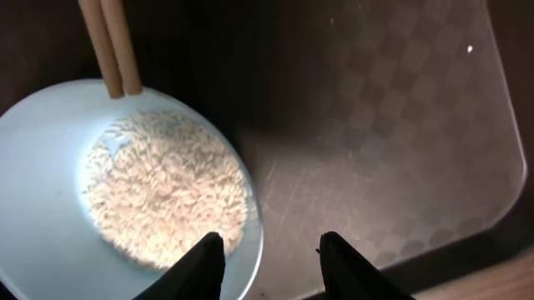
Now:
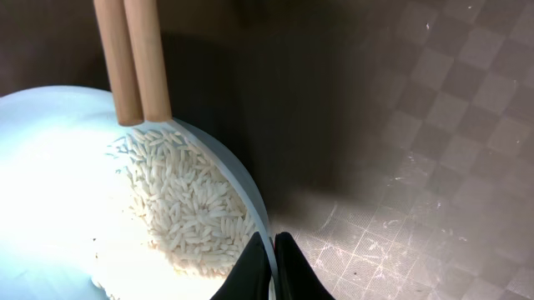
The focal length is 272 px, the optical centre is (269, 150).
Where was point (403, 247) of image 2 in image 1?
[327, 189]
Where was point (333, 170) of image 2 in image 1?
[271, 134]
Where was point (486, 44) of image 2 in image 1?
[373, 34]
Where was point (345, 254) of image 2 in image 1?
[286, 198]
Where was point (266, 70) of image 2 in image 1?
[213, 58]
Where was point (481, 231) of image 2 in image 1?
[381, 172]
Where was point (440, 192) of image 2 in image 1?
[350, 145]
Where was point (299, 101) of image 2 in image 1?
[240, 82]
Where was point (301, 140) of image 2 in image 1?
[245, 112]
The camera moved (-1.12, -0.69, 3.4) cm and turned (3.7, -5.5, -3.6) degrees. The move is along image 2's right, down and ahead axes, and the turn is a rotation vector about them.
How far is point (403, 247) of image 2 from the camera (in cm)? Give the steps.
Match in image 1: (327, 189)
Lens distortion: small
With the camera's turn undone = (327, 189) rotated by (-3.7, 5.5, 3.6) degrees = (353, 213)
Disparity in x = 353 − 403 = -50 px
Pixels from centre = 353 − 269 = 84 px
Depth = (focal length × move right − pixels from centre × move ahead) ÷ disparity = (272 × (-1.12) − 84 × 3.4) ÷ (-50) = (-304.64 − 285.6) ÷ (-50) = -590.24 ÷ (-50) = 11.8 cm
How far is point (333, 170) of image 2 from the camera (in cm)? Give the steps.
Match in image 1: (271, 134)
Lens distortion: small
With the camera's turn undone = (271, 134) rotated by (-3.7, 5.5, 3.6) degrees = (298, 153)
Disparity in x = 298 − 333 = -35 px
Pixels from centre = 298 − 269 = 29 px
Depth = (focal length × move right − pixels from centre × move ahead) ÷ disparity = (272 × (-1.12) − 29 × 3.4) ÷ (-35) = (-304.64 − 98.6) ÷ (-35) = -403.24 ÷ (-35) = 11.5 cm
